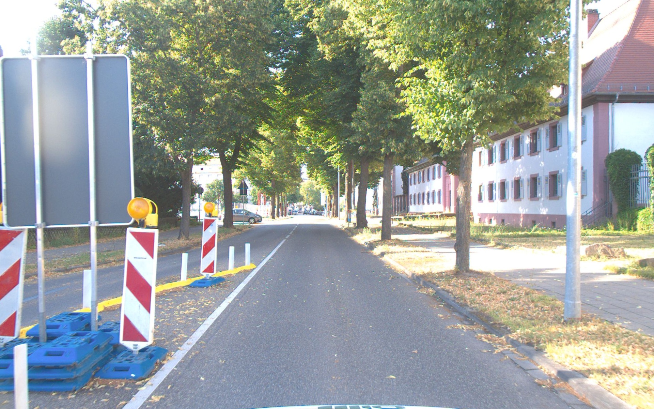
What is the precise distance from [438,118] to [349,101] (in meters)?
18.2

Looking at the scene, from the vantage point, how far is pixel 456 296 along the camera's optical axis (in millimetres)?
9208

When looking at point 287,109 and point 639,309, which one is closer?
point 639,309

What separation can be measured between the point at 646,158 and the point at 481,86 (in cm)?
1829

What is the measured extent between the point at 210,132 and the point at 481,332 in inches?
654

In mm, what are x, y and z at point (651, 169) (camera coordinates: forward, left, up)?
(24275, -14097, 1336)

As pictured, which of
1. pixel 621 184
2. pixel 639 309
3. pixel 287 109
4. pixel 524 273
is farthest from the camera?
pixel 287 109

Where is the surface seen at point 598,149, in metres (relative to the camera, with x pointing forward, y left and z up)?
(29.78, -14.40, 2.68)

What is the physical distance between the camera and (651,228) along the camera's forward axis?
81.7ft

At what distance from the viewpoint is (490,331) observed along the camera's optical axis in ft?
23.0

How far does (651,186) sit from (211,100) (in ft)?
64.1

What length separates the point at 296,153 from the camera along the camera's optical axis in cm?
6901

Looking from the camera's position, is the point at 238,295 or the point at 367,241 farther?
the point at 367,241

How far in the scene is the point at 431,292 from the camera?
1007 centimetres

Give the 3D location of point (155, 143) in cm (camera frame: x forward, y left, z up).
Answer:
(2224, 714, 221)

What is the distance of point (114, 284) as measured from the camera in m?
11.2

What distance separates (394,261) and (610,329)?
9.14 m

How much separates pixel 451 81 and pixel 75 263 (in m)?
10.4

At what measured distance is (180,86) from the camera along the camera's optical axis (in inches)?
813

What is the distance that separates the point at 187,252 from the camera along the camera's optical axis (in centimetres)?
2056

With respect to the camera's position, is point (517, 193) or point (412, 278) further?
point (517, 193)

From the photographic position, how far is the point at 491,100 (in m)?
10.2

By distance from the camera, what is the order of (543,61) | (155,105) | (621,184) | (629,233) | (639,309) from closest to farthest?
(639,309), (543,61), (155,105), (629,233), (621,184)
